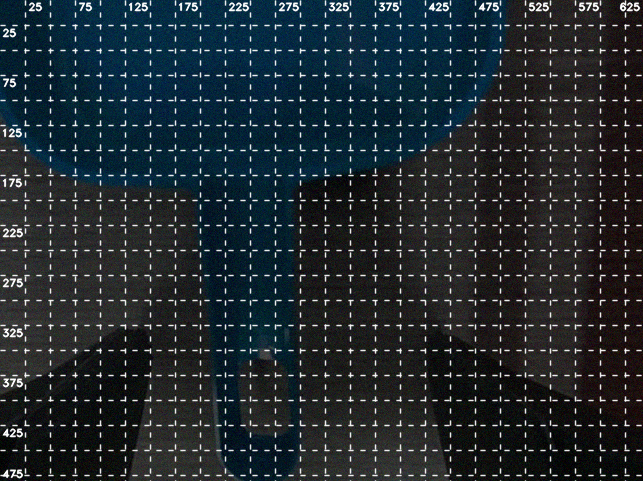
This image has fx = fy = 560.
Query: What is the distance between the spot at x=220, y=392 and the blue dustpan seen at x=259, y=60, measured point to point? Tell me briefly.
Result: Close to 8.4 cm.
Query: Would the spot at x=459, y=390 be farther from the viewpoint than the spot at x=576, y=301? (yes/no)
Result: No.
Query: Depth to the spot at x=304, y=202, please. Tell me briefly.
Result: 15.0 cm.
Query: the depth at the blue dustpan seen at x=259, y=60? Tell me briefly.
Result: 14.5 cm or so.
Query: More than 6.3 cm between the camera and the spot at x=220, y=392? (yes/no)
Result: Yes.
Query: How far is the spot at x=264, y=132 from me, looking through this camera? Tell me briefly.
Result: Roughly 14.5 cm.
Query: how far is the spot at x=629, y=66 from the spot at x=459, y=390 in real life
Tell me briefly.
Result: Best guess: 9.2 cm.
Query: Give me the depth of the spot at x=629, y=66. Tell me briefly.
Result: The spot at x=629, y=66 sits about 14.4 cm away.
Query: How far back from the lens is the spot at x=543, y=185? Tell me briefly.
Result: It's roughly 14.8 cm from the lens.
